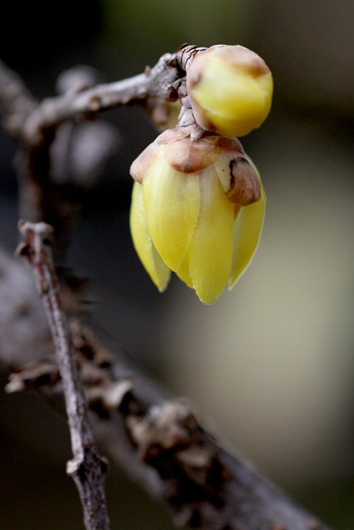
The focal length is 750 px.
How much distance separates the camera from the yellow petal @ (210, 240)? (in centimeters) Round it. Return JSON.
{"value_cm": 8}
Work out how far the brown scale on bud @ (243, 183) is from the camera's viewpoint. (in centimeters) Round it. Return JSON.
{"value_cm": 8}
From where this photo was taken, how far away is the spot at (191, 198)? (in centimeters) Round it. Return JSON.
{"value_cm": 8}
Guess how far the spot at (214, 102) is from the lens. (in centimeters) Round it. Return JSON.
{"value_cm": 7}
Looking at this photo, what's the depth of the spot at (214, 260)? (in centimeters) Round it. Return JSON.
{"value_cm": 8}
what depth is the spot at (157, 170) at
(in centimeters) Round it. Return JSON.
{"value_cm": 8}
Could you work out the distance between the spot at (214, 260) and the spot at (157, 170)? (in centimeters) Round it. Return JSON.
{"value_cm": 1}
